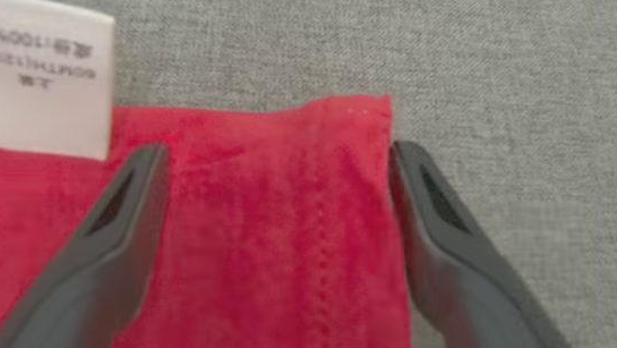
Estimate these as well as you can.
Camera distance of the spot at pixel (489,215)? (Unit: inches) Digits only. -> 4.3
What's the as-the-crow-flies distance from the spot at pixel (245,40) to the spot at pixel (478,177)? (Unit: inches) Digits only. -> 2.2
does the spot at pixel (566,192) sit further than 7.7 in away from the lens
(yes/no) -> No.
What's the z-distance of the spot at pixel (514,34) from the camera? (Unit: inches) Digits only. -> 5.0
